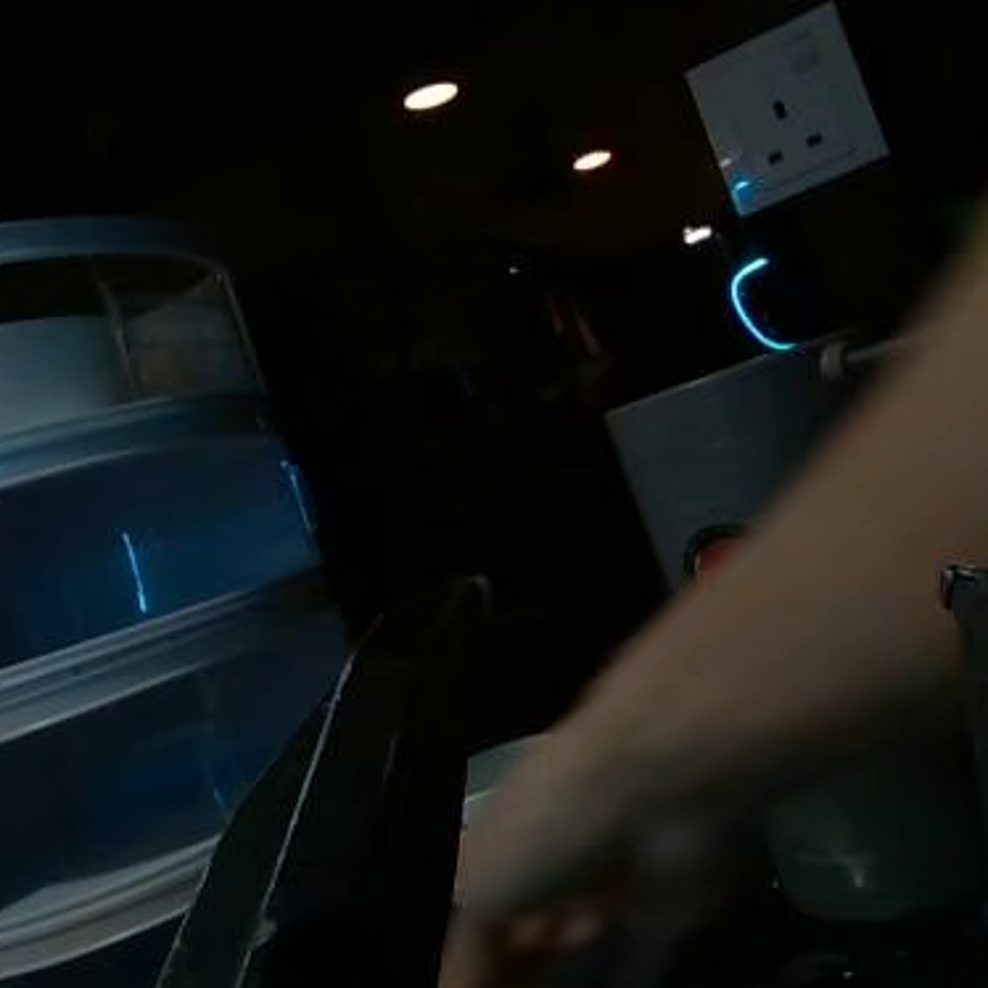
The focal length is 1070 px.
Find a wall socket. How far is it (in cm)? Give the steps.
Location: (780, 101)
Opposite edges: (712, 139), (859, 78)
Size in the image = √((859 - 712)² + (139 - 78)²) = 159 px
Actual size ≈ 8.7 cm
Distance = focal length · actual size / size in the image = 1070 · 8.7 / 159 = 58.5 cm
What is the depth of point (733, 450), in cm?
44.0
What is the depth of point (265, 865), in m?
0.068
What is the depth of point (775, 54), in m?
0.593
